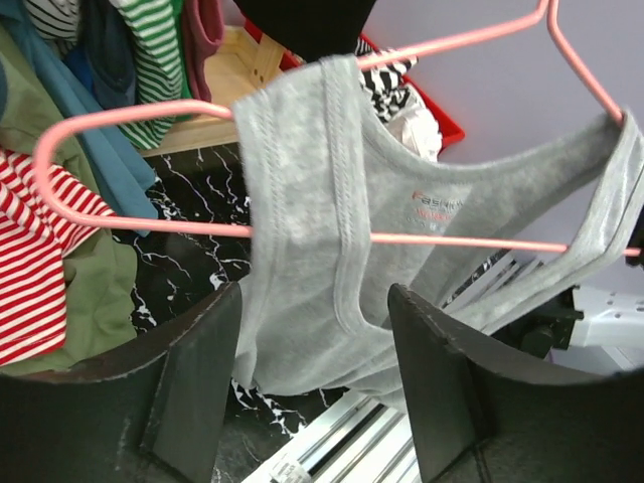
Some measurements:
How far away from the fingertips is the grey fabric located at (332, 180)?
about 4.7 cm
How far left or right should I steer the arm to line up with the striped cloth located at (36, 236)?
left: 23.9 cm
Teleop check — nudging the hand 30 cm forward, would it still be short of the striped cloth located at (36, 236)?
no
